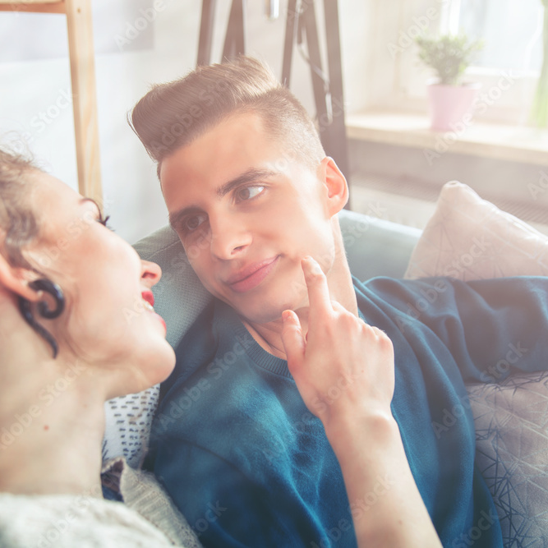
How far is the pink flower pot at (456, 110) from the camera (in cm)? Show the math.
Endpoints: (427, 88), (479, 88)
True size: about 13.3 cm
Apparent size = 479 - 427 = 52 px
Focal length: about 560 px
Depth = focal length * true size / apparent size = 560 * 13.3 / 52 = 143.2 cm
